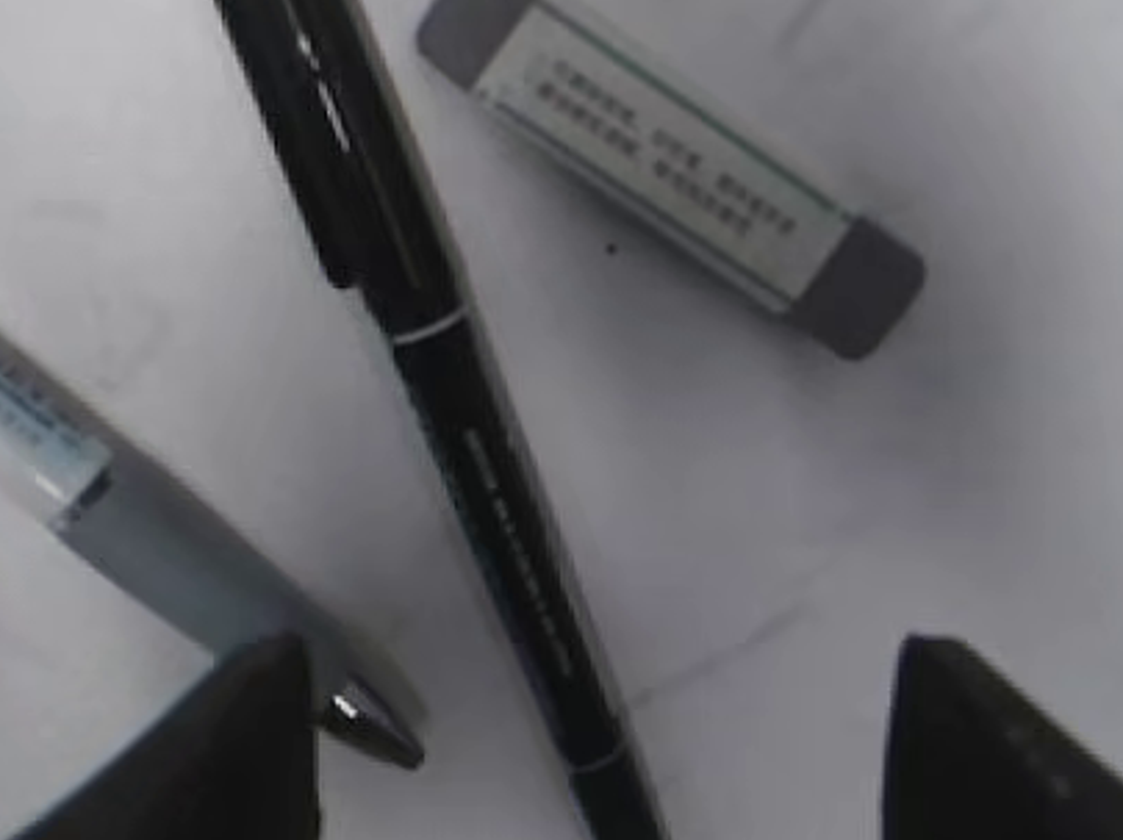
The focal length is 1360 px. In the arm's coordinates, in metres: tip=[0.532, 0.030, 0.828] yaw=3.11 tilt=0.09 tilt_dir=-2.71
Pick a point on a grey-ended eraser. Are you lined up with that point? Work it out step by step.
Grey-ended eraser: pixel (666, 153)
Where the gripper would land: (552, 474)
Error right in the image ≈ 0.013 m
Error up in the image ≈ 0.041 m
Image right, in the arm's axes = (cos(yaw), sin(yaw)) = (cos(3.11), sin(3.11)) = (-1.000, 0.032)
Image up, in the arm's axes = (-sin(yaw), cos(yaw)) = (-0.032, -1.000)
Move = error right * image right + error up * image up = 0.013 * (-1.000, 0.032) + 0.041 * (-0.032, -1.000) = (-0.014, -0.041) m
Goal = tip + move = (0.532, 0.030) + (-0.014, -0.041) = (0.518, -0.011) m
Length of the move = sqrt((-0.014)^2 + (-0.041)^2) = 0.043 m
Lined up (within 0.02 m)? 0.043 >= 0.02, so no
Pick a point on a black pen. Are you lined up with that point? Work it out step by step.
Black pen: pixel (442, 381)
Where the gripper would land: (552, 474)
Error right in the image ≈ -0.013 m
Error up in the image ≈ 0.016 m
Image right, in the arm's axes = (cos(yaw), sin(yaw)) = (cos(3.11), sin(3.11)) = (-1.000, 0.032)
Image up, in the arm's axes = (-sin(yaw), cos(yaw)) = (-0.032, -1.000)
Move = error right * image right + error up * image up = -0.013 * (-1.000, 0.032) + 0.016 * (-0.032, -1.000) = (0.012, -0.016) m
Goal = tip + move = (0.532, 0.030) + (0.012, -0.016) = (0.544, 0.014) m
Length of the move = sqrt(0.012^2 + (-0.016)^2) = 0.02000 m
Lined up (within 0.02 m)? 0.02000 >= 0.02, so no
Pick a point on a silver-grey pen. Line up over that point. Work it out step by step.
Silver-grey pen: pixel (15, 450)
Where the gripper would land: (552, 474)
Error right in the image ≈ -0.064 m
Error up in the image ≈ 0.006 m
Image right, in the arm's axes = (cos(yaw), sin(yaw)) = (cos(3.11), sin(3.11)) = (-1.000, 0.032)
Image up, in the arm's axes = (-sin(yaw), cos(yaw)) = (-0.032, -1.000)
Move = error right * image right + error up * image up = -0.064 * (-1.000, 0.032) + 0.006 * (-0.032, -1.000) = (0.064, -0.008) m
Goal = tip + move = (0.532, 0.030) + (0.064, -0.008) = (0.596, 0.022) m
Length of the move = sqrt(0.064^2 + (-0.008)^2) = 0.064 m
Lined up before moving (within 0.02 m)? 0.064 >= 0.02, so no
